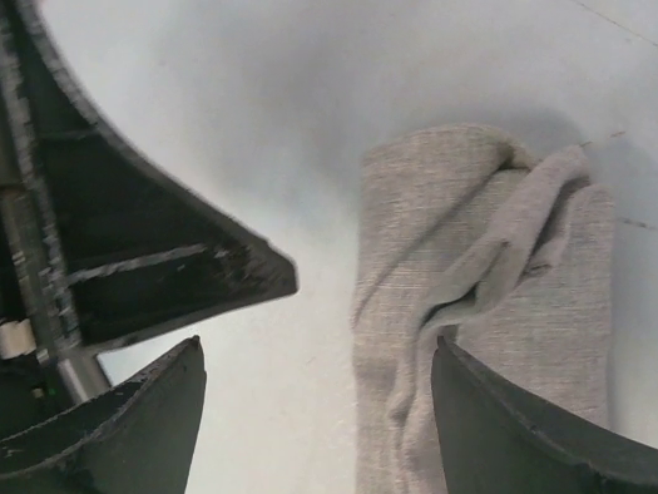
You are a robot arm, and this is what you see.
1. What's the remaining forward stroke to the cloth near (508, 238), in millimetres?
33 millimetres
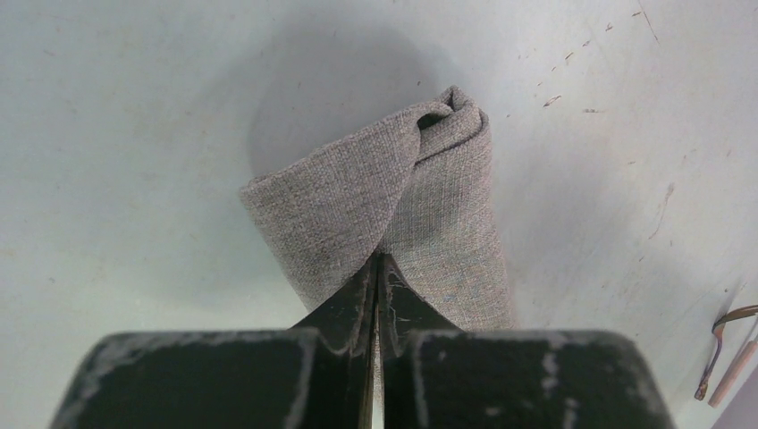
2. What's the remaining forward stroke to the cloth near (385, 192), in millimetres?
6 millimetres
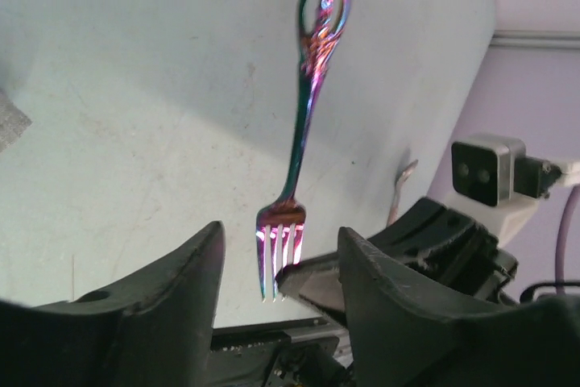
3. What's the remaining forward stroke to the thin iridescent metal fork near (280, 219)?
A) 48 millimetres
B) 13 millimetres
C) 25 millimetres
C) 25 millimetres
